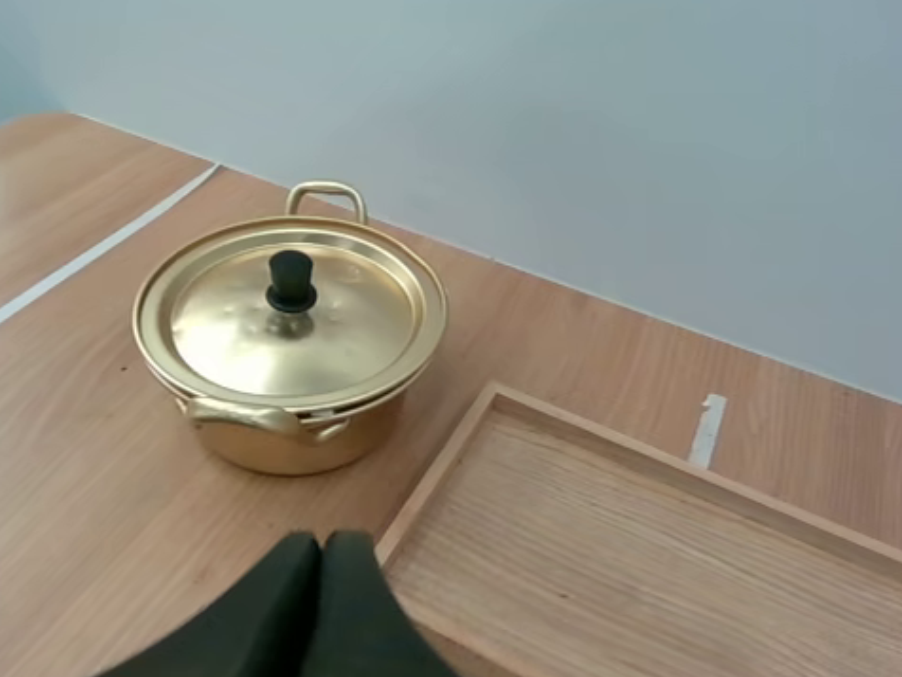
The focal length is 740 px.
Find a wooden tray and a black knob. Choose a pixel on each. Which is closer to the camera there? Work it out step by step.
Wooden tray: pixel (747, 649), depth ≈ 34.6 cm
Black knob: pixel (292, 294), depth ≈ 39.3 cm
Comparison: 34.6 < 39.3
Closer: wooden tray
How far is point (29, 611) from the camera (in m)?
0.344
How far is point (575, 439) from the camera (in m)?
0.429
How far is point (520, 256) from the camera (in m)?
0.564
